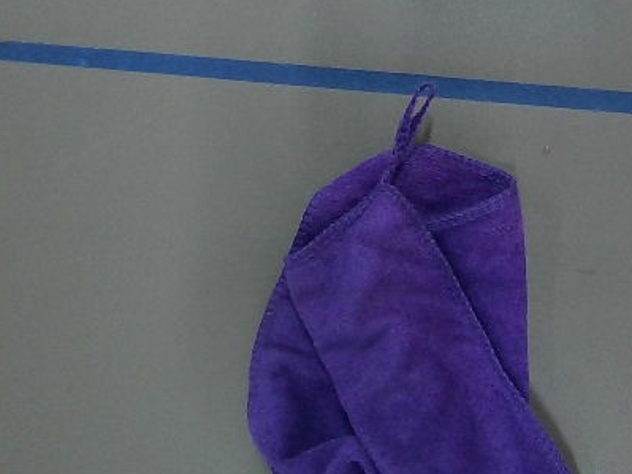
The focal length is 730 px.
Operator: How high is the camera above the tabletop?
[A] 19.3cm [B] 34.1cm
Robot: [B] 34.1cm
